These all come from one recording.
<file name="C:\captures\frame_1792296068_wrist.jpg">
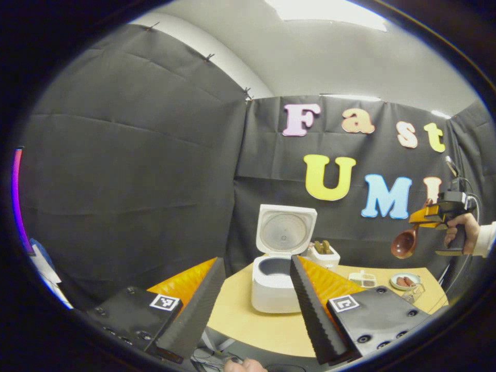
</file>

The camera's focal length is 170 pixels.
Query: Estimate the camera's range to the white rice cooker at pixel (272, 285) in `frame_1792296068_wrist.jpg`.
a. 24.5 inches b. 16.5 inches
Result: b
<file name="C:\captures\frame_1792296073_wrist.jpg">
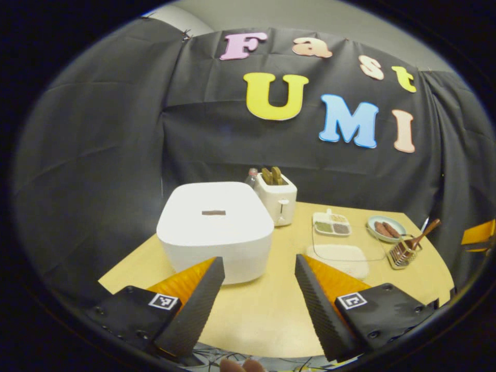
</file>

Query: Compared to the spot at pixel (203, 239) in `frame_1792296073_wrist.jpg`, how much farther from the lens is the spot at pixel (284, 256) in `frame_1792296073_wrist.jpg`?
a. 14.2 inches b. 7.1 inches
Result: b
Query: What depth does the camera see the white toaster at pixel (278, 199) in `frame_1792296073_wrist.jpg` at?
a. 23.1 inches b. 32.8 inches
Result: a
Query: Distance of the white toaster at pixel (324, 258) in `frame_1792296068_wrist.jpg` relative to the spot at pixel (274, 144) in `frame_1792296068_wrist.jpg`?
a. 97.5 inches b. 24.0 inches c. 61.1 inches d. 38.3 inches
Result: d
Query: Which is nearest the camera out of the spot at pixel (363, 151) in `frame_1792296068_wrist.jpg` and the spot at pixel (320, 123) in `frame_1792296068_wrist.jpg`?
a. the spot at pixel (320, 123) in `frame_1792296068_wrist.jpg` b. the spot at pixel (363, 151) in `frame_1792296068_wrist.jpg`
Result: b
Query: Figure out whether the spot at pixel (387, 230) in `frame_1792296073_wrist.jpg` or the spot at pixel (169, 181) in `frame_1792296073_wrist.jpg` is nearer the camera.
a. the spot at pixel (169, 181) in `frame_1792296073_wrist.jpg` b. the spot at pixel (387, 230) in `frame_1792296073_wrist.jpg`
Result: b
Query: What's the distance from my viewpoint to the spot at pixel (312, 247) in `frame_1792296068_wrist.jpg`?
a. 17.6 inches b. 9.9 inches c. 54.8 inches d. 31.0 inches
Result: d
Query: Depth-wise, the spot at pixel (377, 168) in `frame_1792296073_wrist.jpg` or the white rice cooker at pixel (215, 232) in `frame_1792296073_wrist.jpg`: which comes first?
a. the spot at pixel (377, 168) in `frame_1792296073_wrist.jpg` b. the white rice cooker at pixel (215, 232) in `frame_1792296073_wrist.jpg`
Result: b
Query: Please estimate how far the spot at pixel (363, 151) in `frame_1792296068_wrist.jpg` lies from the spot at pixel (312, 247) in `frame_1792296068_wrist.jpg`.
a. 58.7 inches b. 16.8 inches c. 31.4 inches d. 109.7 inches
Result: c
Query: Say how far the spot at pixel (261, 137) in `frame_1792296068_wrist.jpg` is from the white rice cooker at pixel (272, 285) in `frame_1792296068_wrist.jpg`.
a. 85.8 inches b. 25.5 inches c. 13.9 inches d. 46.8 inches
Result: d
